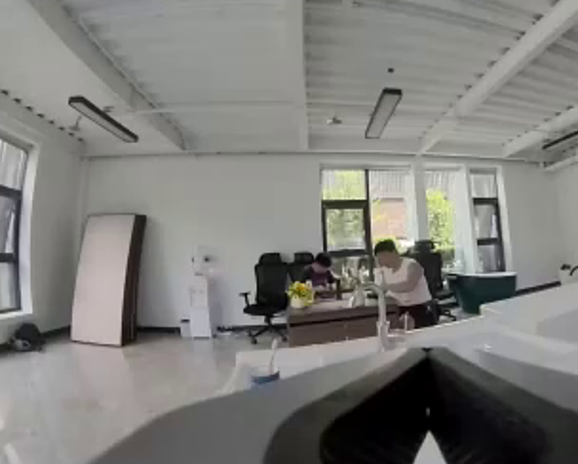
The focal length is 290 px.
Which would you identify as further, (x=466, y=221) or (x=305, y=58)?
(x=466, y=221)

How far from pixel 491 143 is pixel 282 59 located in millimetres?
3713

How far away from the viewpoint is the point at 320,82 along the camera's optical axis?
2.634m

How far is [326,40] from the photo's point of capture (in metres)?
2.003

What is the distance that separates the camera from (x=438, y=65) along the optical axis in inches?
82.42

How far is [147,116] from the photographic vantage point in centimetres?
307.0

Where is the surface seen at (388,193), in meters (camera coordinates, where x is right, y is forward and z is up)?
(1.510, 4.230, 0.606)

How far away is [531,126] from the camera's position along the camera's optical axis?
296.1cm

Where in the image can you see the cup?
(261, 373)

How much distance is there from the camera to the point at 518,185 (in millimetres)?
3744

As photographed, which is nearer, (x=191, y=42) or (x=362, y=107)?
(x=191, y=42)

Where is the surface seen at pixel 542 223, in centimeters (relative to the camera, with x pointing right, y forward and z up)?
(427.7, 362.0, 8.4)

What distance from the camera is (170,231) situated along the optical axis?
13.745ft

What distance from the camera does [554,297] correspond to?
5.214 feet

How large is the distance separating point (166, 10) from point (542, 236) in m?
5.762

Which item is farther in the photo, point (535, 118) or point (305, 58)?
point (535, 118)

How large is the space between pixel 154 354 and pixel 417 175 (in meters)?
4.231

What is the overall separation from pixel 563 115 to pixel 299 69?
346.9cm
